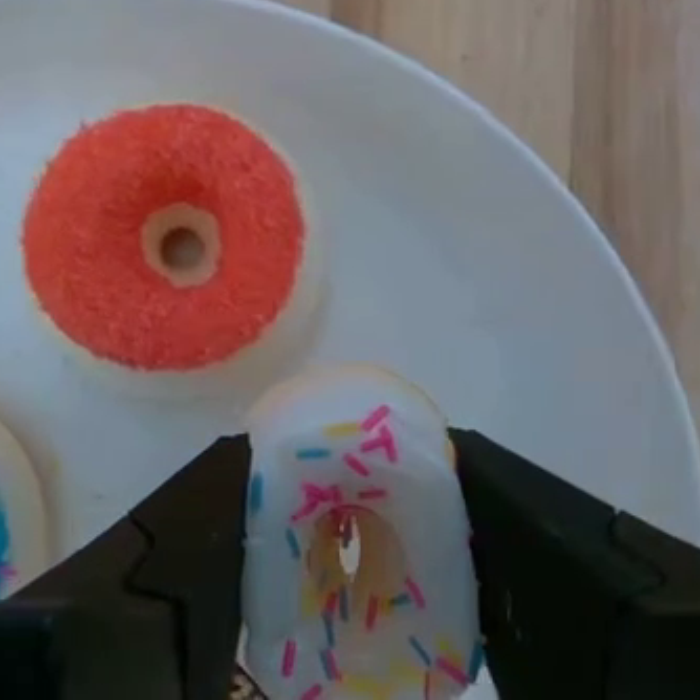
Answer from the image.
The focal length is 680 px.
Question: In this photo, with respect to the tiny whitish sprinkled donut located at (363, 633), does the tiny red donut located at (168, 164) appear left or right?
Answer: left

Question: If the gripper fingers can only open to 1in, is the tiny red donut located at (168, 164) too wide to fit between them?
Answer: yes

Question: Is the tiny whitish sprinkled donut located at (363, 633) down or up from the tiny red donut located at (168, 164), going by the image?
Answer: down

